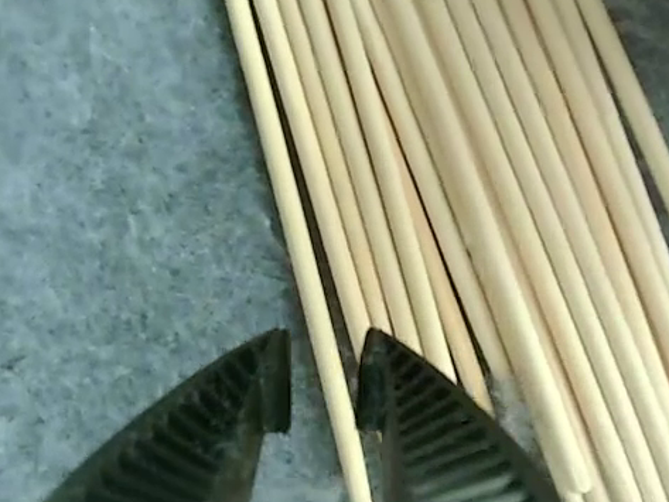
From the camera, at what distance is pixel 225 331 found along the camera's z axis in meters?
0.155

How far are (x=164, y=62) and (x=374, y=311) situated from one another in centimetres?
8.2

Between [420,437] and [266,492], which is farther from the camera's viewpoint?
[266,492]

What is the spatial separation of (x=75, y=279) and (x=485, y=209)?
0.331ft

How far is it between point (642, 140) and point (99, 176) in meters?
0.135

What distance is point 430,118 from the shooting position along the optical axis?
0.515 ft

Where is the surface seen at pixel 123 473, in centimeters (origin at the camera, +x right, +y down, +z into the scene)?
(-2.9, 3.0, 8.8)

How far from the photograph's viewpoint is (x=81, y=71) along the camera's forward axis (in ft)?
0.520

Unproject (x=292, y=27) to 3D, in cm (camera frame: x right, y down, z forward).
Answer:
(-1.1, -5.6, 15.7)

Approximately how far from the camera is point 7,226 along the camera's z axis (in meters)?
0.154

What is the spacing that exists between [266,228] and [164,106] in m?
0.040

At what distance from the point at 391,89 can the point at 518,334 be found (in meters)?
0.067

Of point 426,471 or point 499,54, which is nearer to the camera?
point 426,471

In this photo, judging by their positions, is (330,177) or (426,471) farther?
(330,177)

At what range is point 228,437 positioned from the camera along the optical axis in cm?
9.7

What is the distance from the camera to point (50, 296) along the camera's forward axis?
154 millimetres

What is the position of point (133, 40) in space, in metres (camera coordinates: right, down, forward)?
(-0.051, -0.053, 0.160)

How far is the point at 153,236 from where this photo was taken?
15.6 centimetres

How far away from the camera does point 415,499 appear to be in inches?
3.35

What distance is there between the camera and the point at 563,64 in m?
0.158

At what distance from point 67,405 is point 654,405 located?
0.137 m
